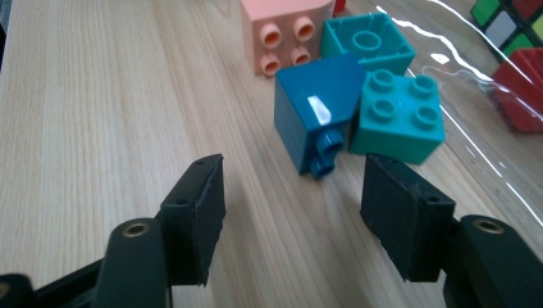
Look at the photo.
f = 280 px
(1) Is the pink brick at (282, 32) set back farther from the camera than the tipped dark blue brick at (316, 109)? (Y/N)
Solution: Y
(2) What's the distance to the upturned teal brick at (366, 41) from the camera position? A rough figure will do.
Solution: 13 centimetres
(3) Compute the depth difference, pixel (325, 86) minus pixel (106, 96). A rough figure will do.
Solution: -4 centimetres
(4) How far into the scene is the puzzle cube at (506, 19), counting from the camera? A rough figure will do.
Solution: 14 centimetres
